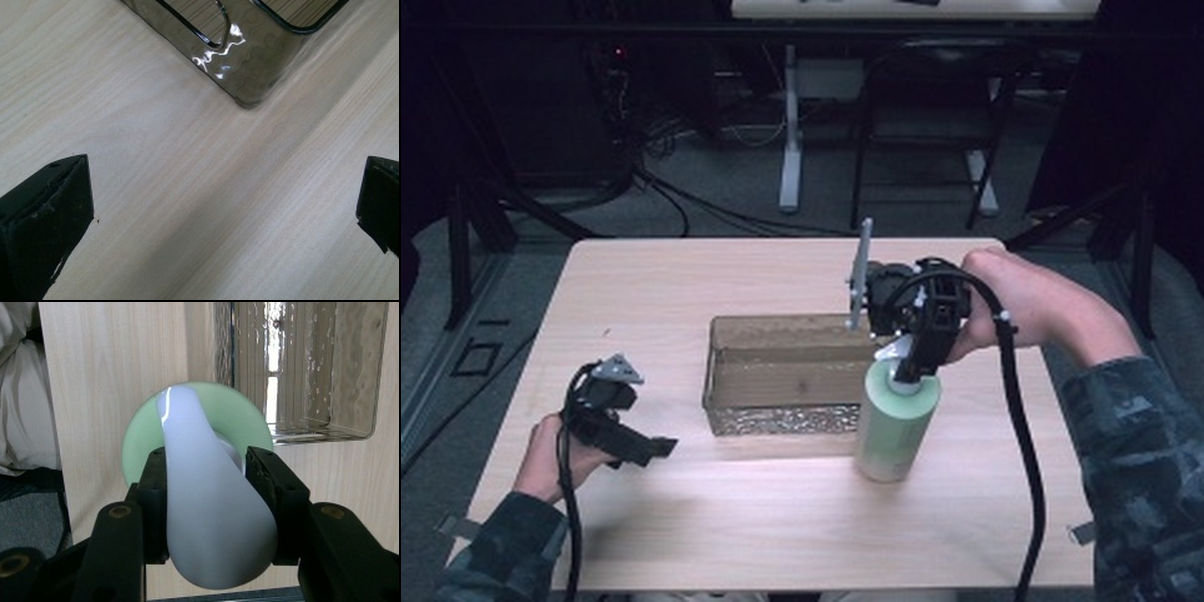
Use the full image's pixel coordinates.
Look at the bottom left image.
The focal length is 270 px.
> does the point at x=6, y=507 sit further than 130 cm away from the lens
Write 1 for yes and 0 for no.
0
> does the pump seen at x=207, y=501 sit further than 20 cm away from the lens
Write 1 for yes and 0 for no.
0
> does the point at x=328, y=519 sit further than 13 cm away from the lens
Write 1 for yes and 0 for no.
0
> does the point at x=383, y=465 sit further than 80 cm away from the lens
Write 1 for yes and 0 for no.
0
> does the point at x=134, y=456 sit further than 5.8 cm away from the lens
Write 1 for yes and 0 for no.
1
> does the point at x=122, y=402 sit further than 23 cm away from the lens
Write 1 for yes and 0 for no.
1
